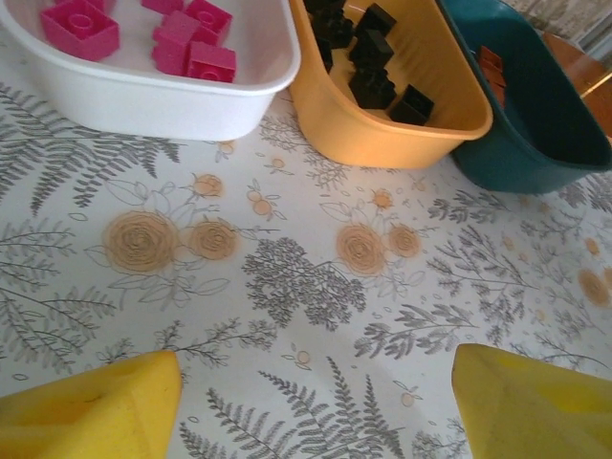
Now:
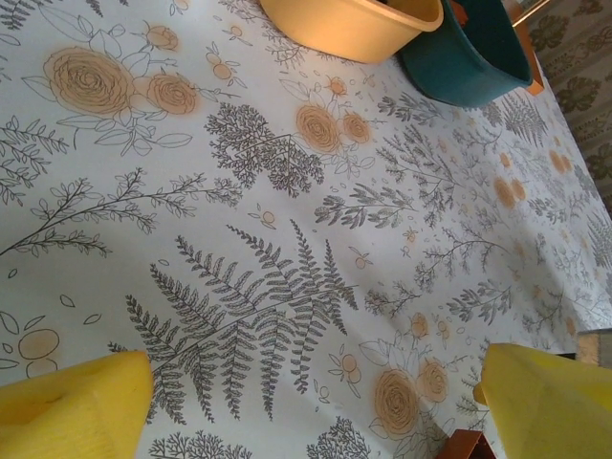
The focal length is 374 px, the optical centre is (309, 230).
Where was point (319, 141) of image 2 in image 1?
[361, 262]
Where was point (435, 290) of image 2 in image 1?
hidden
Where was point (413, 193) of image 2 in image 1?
[472, 306]
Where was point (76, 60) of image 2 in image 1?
[130, 224]
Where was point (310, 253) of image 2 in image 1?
[348, 394]
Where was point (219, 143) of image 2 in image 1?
[255, 283]
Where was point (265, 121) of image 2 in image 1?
[303, 252]
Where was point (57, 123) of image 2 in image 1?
[109, 287]
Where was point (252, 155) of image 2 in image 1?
[289, 290]
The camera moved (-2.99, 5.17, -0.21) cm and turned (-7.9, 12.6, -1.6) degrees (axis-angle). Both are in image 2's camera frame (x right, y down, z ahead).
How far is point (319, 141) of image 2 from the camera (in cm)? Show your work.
In image 1: (361, 262)
Lens distortion: small
Corrected for the turn = (361, 262) rotated by (7.9, -12.6, 1.6) degrees = (278, 210)
Disparity in y = 210 - 141 = 69 px
Pixels from centre = 210 - 230 = -20 px
Depth = (focal length * move down - pixels from centre * move ahead) / disparity = (374 * 5.17 - (-20) * (-0.21)) / 69 = (1933.58 - 4.2) / 69 = 1929.38 / 69 = 28.0 cm
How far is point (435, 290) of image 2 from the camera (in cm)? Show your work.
In image 1: hidden, so can't triangulate
Depth by eye ≈ 29.3 cm
